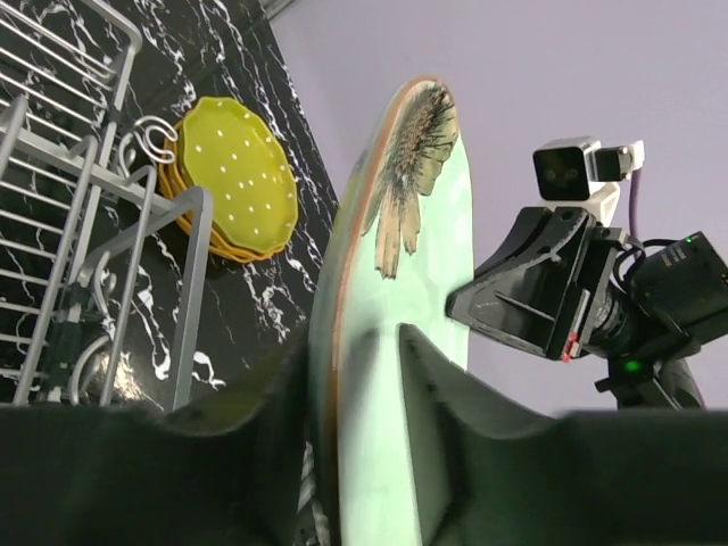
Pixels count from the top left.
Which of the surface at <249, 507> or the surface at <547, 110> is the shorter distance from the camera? The closer one is the surface at <249, 507>.
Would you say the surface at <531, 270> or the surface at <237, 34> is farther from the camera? My answer is the surface at <237, 34>.
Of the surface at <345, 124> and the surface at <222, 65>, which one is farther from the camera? I'd go with the surface at <345, 124>.
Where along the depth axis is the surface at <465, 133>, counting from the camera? Approximately 71.4cm.
